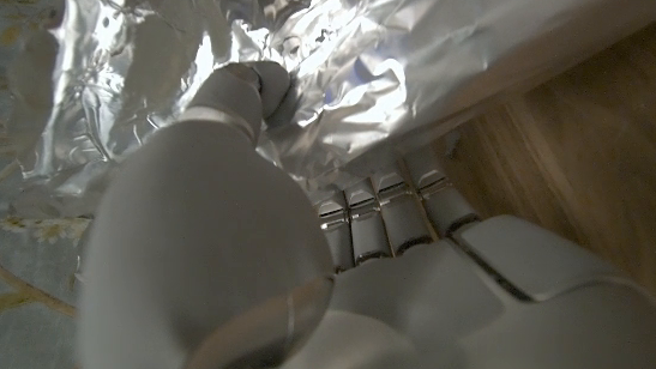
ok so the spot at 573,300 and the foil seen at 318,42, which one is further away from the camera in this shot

The foil seen at 318,42 lies farther out.

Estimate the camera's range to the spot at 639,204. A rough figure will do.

It's roughly 4 inches from the lens.

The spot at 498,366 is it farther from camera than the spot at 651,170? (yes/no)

No.

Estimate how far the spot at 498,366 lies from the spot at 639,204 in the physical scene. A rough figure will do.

It comes to 5 inches.

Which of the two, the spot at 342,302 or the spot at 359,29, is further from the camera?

It would be the spot at 359,29.

